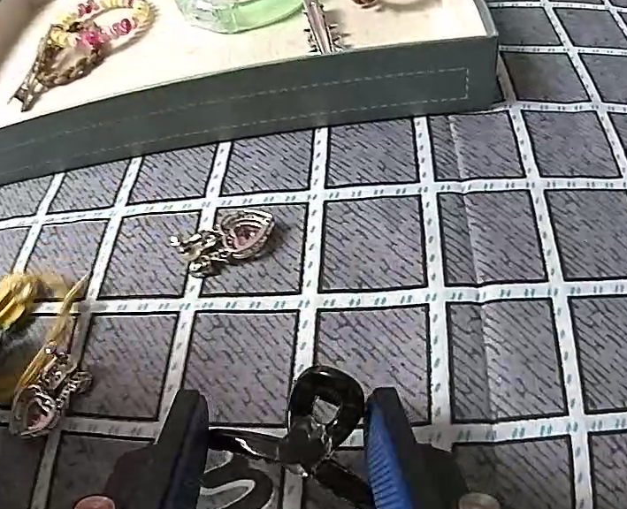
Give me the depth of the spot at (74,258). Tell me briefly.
Looks like 0.192 m.
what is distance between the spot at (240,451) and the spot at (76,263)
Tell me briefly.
Close to 0.108 m.
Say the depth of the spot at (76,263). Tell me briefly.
Somewhere near 0.191 m.
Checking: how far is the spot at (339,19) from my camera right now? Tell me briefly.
Estimated at 0.253 m.
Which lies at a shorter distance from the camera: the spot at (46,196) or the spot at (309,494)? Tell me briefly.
The spot at (309,494).
